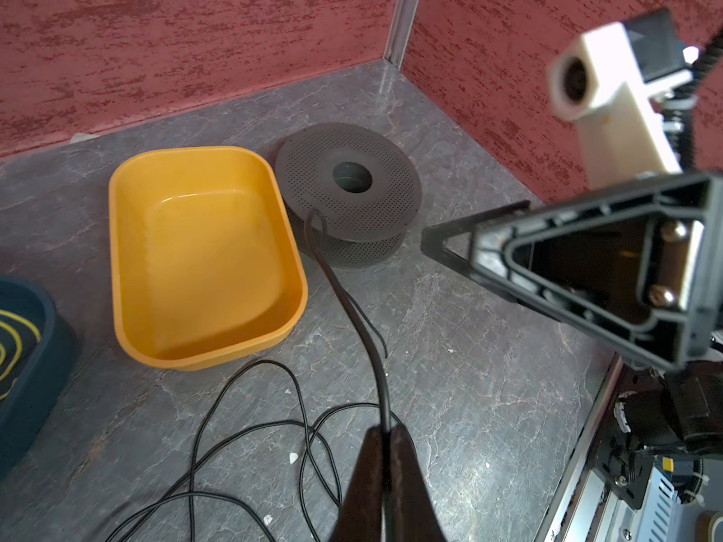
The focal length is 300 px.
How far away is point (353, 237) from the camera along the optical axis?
0.374 meters

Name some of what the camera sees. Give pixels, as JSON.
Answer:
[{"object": "black cable", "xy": [378, 375]}]

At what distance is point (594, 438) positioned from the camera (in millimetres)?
378

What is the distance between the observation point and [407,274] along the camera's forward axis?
443 millimetres

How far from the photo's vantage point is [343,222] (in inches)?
14.94

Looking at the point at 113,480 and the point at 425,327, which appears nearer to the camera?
the point at 113,480

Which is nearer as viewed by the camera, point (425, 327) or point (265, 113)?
point (425, 327)

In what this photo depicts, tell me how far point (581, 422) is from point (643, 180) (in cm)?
41.0

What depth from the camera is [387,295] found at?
0.420 meters

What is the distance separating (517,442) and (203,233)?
0.461 m

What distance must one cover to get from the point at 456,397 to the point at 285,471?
20.5 cm

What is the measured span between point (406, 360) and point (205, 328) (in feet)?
0.771

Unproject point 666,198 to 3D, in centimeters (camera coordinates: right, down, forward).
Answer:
(10.5, -2.3, 9.6)

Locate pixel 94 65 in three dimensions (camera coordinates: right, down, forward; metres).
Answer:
(-0.336, -0.244, 0.415)

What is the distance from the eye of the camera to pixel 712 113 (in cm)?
40.4

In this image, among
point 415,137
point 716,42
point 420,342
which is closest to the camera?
point 716,42

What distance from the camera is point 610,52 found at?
0.435 feet

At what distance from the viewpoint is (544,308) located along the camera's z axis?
110 millimetres
